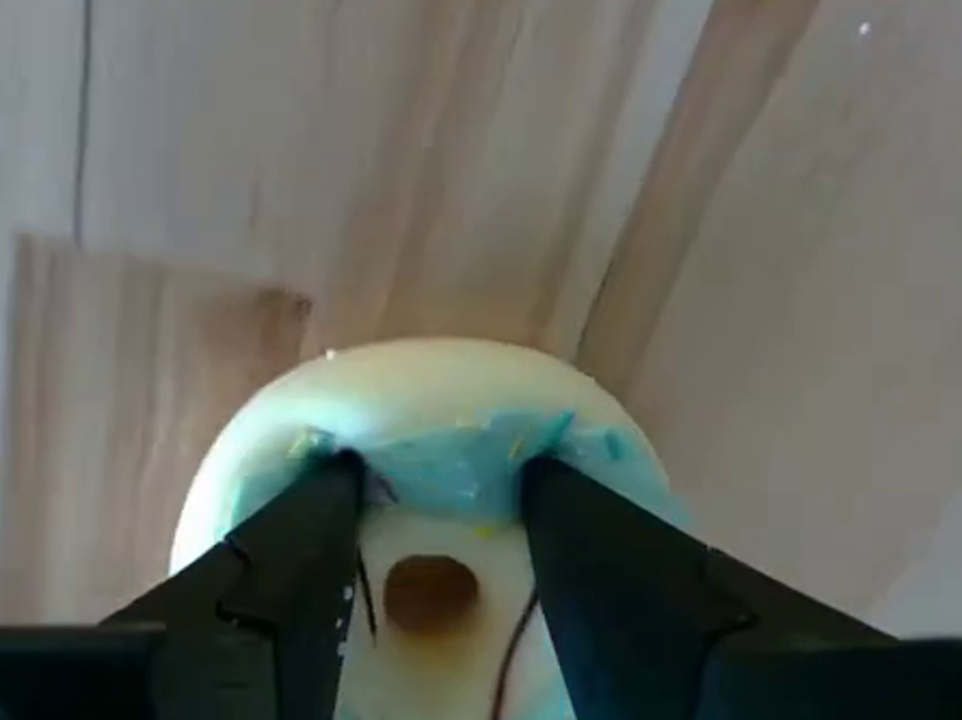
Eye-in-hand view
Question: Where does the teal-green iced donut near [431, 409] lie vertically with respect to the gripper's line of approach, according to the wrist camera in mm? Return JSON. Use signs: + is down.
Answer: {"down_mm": -18}

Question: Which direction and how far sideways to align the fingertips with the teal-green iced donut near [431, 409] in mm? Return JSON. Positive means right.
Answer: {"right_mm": -5}

